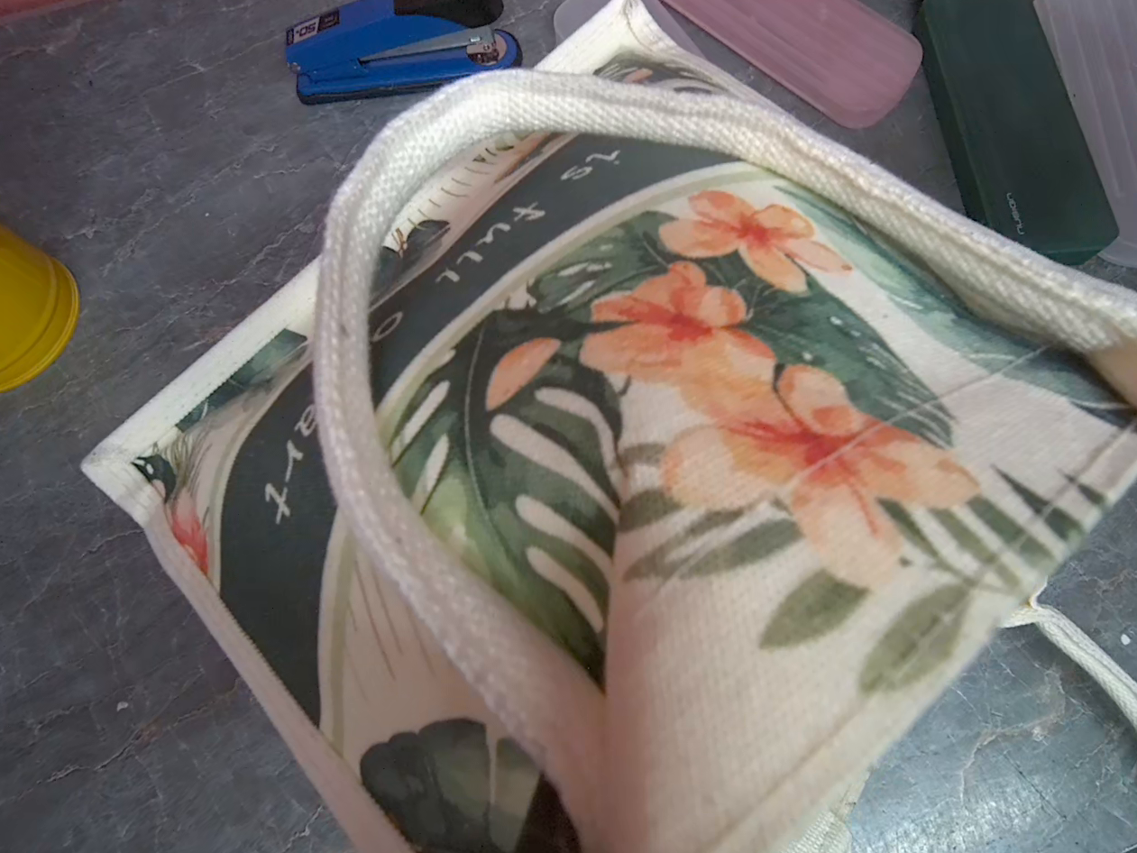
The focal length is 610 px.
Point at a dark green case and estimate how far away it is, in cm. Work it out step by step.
Position in the image: (1013, 135)
Edge pixels: (947, 148), (1070, 104)
Apparent size = sqrt((1070 - 947)^2 + (148 - 104)^2) = 131 px
Physical size ≈ 8.0 cm
Depth = focal length * physical size / apparent size = 610 * 8.0 / 131 = 37.3 cm
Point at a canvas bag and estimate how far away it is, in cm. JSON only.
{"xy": [599, 395], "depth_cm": 10.8}
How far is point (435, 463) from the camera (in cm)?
11.0
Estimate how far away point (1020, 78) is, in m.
0.394
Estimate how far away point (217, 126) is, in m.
0.425
